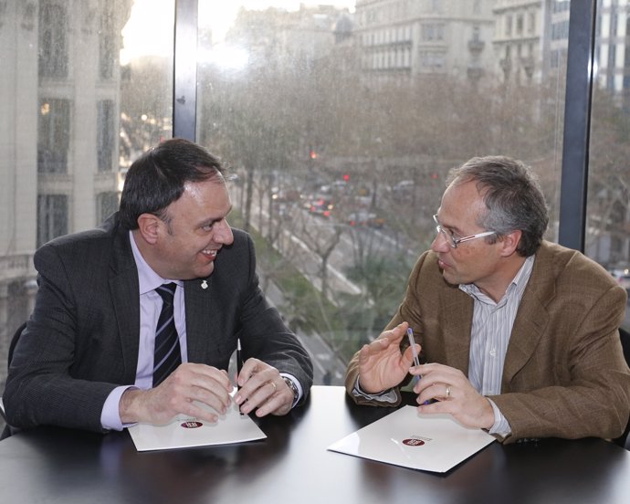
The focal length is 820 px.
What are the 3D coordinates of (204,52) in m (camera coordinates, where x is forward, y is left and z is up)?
(3.88, 0.52, 0.94)

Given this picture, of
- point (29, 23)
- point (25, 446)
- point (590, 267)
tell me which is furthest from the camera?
point (29, 23)

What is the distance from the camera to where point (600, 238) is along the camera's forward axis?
402cm

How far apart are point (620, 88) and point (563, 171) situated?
0.48 metres

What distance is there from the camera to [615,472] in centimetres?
190

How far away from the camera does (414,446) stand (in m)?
2.01

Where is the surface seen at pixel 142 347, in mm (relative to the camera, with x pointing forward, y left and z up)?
(2619, 547, -303)

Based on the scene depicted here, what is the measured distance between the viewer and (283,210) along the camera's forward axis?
407cm

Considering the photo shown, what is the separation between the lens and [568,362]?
247cm

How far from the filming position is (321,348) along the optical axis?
4156 millimetres

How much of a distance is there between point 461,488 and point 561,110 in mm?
2656

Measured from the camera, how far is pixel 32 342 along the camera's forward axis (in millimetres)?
2332

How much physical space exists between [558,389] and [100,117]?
8.19 ft

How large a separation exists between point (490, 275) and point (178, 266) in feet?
3.26

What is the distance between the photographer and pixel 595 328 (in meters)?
2.41

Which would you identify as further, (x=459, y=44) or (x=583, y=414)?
(x=459, y=44)

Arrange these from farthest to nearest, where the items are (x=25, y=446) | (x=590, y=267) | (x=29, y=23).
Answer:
(x=29, y=23) → (x=590, y=267) → (x=25, y=446)

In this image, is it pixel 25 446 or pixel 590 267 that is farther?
pixel 590 267

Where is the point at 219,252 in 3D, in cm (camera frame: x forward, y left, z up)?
(286, 33, 0)

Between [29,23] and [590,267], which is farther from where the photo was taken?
[29,23]

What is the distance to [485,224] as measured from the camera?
255 centimetres

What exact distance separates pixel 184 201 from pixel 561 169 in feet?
6.68

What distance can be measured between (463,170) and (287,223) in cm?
157
